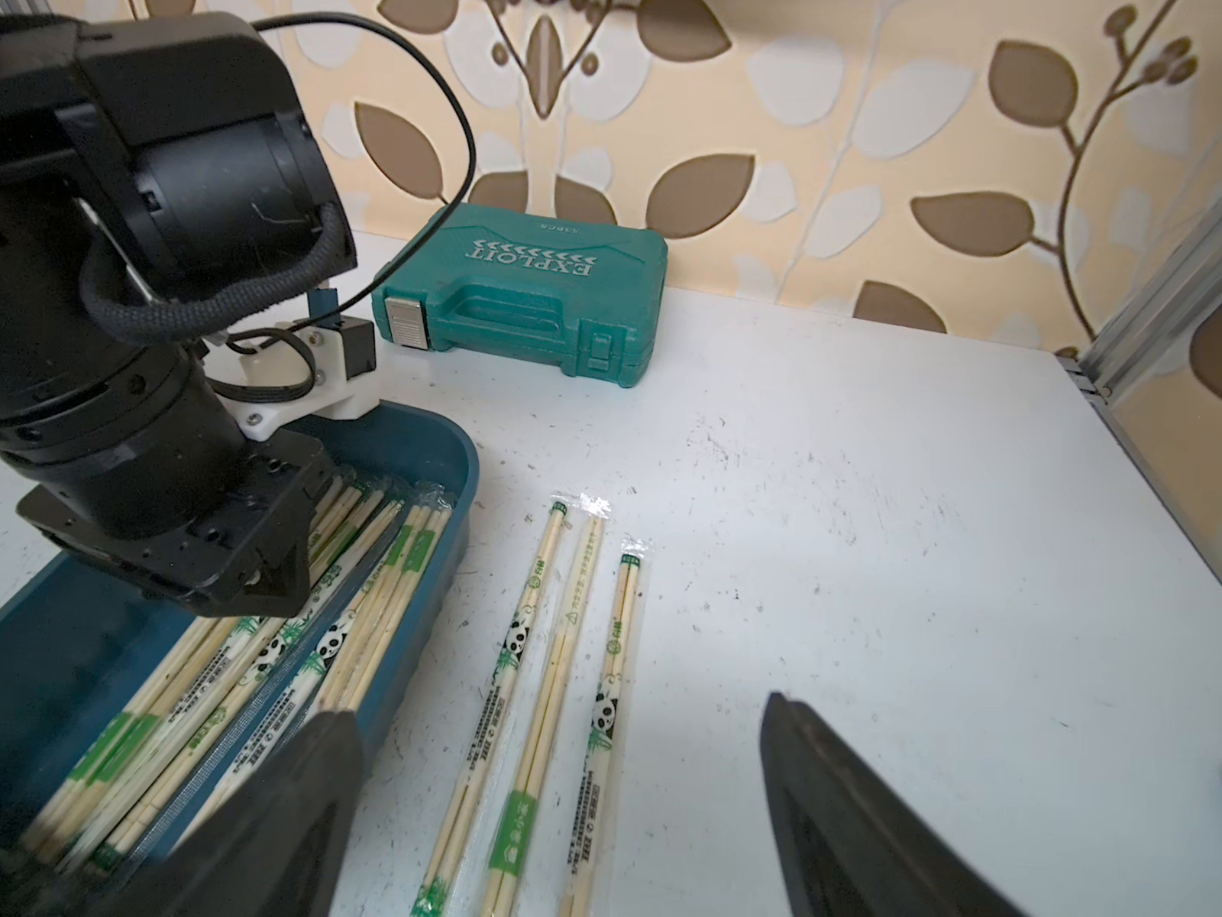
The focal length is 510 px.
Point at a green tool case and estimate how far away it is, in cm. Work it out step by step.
Position in the image: (527, 288)
Endpoints: (404, 264), (658, 312)
Span in pixels = sqrt((658 - 404)**2 + (312 - 264)**2) = 258 px
Actual span ~ 23.1 cm
Distance from the camera = focal length * actual span / span in pixels = 510 * 23.1 / 258 = 45.7 cm
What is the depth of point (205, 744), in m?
0.236
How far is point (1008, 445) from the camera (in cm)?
41.9
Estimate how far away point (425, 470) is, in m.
0.331
